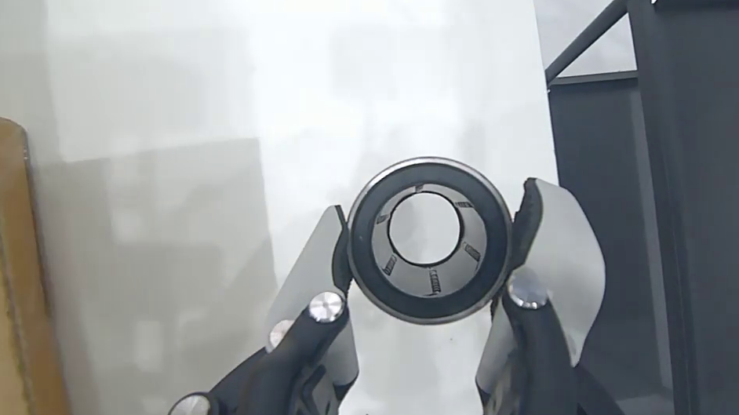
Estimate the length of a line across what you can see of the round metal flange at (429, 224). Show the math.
Real size ~ 5.0 cm
Edges: (429, 158), (429, 323)
Size in the image = 323 - 158 = 165 px
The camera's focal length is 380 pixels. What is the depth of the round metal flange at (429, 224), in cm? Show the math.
Distance from the camera = focal length * real size / size in the image = 380 * 5.0 / 165 = 11.5 cm
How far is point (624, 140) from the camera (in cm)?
81.7
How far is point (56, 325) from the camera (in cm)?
21.2
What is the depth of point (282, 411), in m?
0.070
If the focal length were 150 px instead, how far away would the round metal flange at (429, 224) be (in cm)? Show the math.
Distance from the camera = focal length * real size / size in the image = 150 * 5.0 / 165 = 4.5 cm
